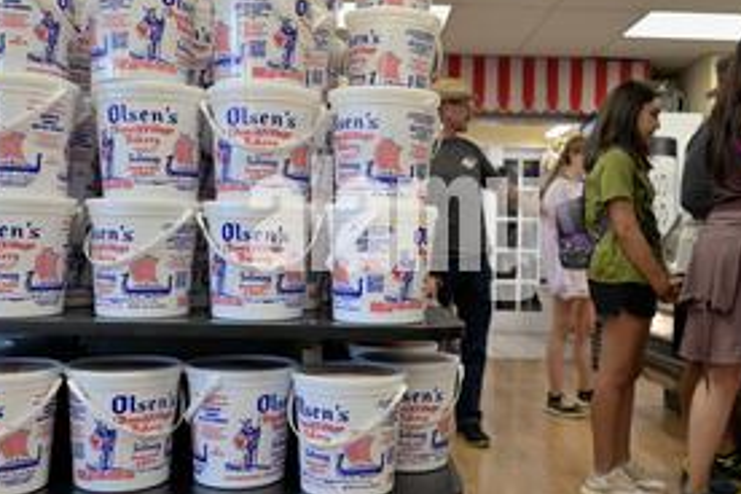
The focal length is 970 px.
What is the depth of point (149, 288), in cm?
175.9
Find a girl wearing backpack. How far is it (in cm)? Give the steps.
Position in the image: (567, 280)
Endpoints: (567, 140), (570, 417)
Span in the image = √((570 - 567)² + (417 - 140)²) = 277 px
Actual span ≈ 135.0 cm
Distance from the camera = focal length × actual span / span in the image = 970 × 135.0 / 277 = 472.7 cm
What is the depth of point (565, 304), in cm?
481.5
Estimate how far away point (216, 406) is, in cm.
177.5
